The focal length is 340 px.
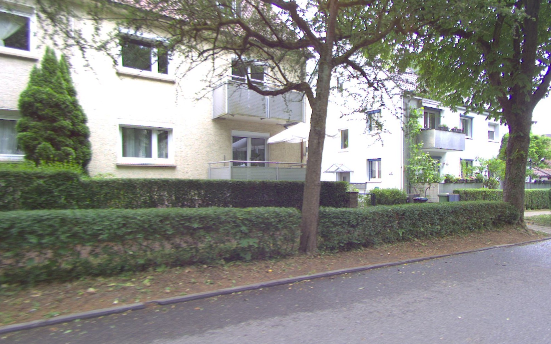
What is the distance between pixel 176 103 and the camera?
12.2 meters

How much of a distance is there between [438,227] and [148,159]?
9491 millimetres

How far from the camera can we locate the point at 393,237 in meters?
8.37

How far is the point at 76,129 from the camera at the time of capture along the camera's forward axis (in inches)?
378

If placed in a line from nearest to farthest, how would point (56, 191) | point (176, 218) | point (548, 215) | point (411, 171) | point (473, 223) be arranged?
point (176, 218) < point (56, 191) < point (473, 223) < point (548, 215) < point (411, 171)

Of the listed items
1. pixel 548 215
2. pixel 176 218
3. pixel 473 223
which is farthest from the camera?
pixel 548 215

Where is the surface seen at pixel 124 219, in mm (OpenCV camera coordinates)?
(-2158, 663, 4848)

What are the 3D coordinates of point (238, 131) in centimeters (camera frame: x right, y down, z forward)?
(-146, -154, 1366)

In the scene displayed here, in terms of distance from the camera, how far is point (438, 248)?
8056mm

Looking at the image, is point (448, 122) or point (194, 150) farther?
point (448, 122)

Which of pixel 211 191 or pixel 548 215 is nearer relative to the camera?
pixel 211 191

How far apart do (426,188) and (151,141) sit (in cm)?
1444

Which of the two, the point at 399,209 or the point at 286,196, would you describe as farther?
the point at 286,196

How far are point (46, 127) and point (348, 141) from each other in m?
17.5

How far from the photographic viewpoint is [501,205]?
11.3 metres

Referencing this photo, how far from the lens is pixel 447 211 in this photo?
32.3 feet

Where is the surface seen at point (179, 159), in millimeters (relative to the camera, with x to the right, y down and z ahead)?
(-3464, -425, 12286)

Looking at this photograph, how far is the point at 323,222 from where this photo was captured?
23.0 ft

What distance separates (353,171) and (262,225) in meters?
17.0

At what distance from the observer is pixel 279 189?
11.0 metres

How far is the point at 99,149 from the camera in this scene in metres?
10.8

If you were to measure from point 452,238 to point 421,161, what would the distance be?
1249 centimetres

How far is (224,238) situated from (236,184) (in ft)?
13.7
